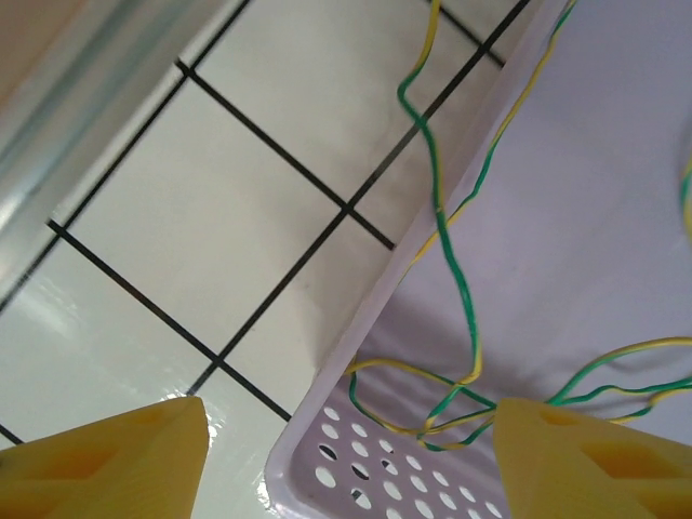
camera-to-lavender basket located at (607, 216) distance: 20.6 cm.
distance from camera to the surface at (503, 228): 20.6 cm.
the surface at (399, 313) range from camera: 20.9 cm.
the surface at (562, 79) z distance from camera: 19.9 cm.
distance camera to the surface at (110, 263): 20.9 cm.
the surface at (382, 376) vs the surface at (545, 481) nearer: The surface at (545, 481).
